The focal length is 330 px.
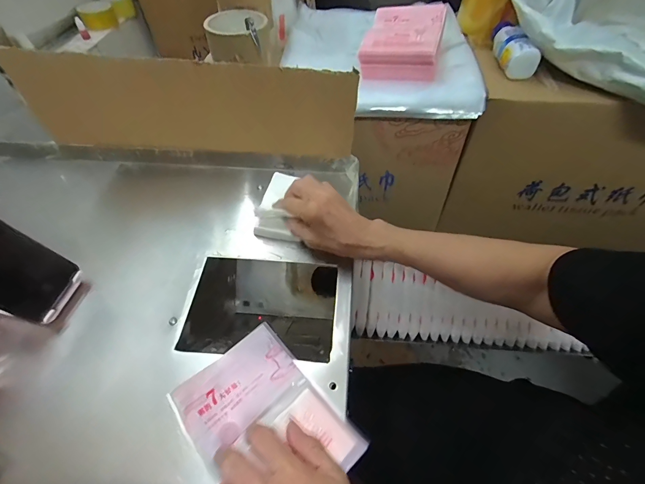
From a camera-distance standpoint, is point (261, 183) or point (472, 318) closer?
point (472, 318)

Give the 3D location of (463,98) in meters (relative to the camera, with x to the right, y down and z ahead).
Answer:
(0.226, -0.230, 0.523)

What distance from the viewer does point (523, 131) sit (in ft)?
1.816

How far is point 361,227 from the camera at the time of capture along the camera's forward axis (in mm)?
390

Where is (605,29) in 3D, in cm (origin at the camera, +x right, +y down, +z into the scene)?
(44.0, -32.9, 50.8)

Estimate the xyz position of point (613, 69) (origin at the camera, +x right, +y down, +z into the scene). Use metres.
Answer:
(0.413, -0.243, 0.463)

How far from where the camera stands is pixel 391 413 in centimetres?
49.3

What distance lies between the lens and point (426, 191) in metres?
0.669

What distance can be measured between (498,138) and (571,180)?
17.1cm

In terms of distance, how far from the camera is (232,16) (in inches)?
20.63

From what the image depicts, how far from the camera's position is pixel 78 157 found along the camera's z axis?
547 mm

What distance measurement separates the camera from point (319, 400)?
323 mm

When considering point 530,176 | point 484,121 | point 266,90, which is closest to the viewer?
point 266,90

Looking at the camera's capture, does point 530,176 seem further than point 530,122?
Yes

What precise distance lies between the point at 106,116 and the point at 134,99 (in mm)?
60

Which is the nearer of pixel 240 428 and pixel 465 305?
pixel 240 428

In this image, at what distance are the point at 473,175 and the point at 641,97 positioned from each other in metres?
0.251

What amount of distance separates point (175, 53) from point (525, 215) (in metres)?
1.187

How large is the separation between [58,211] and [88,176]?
77 millimetres

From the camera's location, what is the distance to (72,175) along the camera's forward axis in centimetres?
53.7

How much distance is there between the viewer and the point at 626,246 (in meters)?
0.713

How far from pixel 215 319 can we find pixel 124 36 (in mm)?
979

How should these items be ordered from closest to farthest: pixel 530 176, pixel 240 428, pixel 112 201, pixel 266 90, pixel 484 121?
pixel 240 428
pixel 266 90
pixel 112 201
pixel 484 121
pixel 530 176
